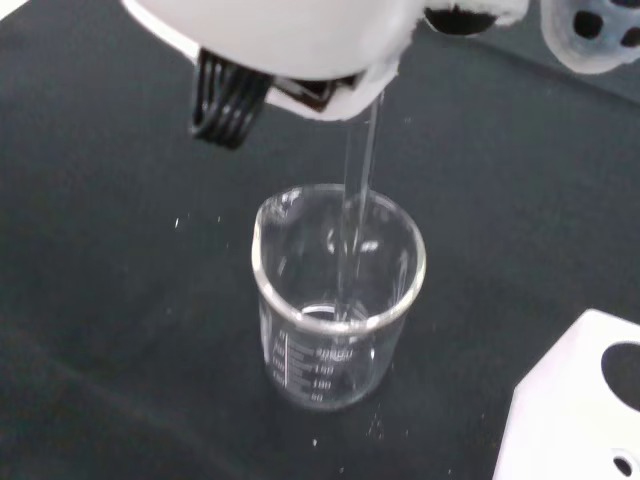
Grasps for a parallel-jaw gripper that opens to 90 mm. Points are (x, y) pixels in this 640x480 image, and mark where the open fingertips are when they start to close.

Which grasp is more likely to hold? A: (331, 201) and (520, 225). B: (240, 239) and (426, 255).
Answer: B

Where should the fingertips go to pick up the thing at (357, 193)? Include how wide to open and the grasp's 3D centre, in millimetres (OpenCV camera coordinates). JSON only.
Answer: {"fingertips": [[228, 271], [439, 298]], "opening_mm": 89, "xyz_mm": [5, 19, 257]}

